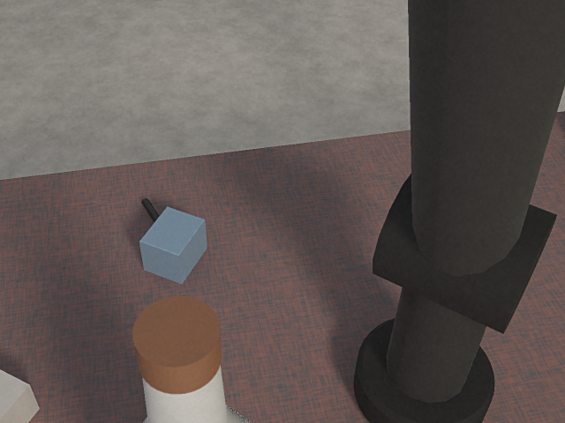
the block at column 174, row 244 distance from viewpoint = 24.6 inches
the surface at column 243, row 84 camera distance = 78.2 inches
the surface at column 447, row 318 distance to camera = 18.1 inches
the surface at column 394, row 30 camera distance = 86.9 inches
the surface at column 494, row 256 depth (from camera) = 15.7 inches
